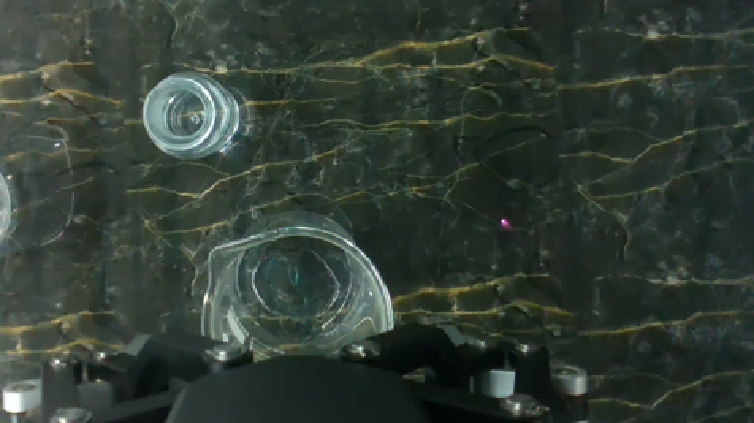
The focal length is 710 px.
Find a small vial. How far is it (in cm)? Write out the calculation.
Position in the image: (189, 108)
Edge pixels: (172, 153), (210, 78)
Size in pixels = sqrt((210 - 172)**2 + (153 - 78)**2) = 84 px
True size ~ 4.4 cm
Distance from the camera = focal length * true size / size in pixels = 710 * 4.4 / 84 = 37.2 cm
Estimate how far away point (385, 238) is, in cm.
42.2
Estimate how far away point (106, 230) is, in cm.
41.9
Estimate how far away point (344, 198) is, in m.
0.421
